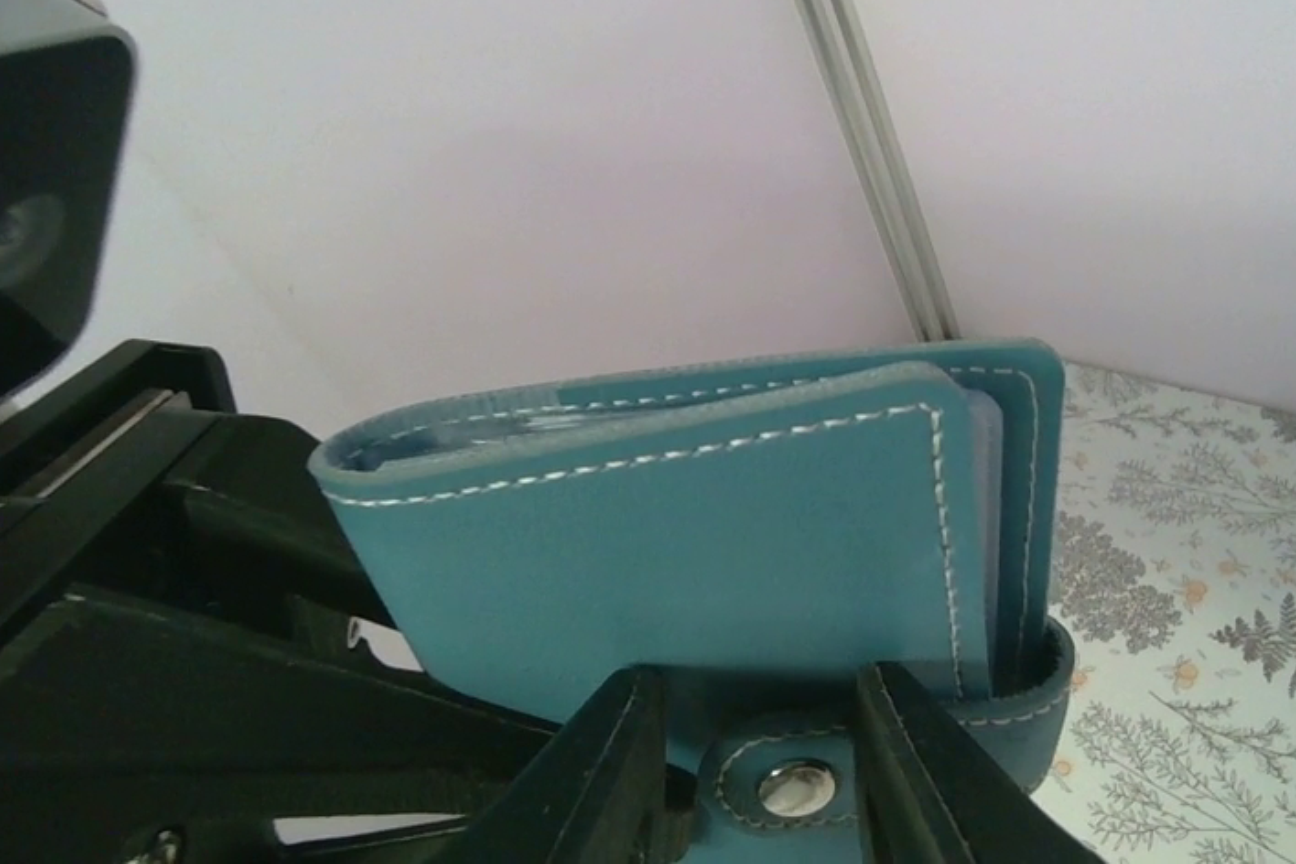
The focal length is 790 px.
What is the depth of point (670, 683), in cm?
9.1
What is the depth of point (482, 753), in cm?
9.4
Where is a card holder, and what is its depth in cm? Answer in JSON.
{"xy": [753, 524], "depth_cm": 7.8}
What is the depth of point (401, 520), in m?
0.079
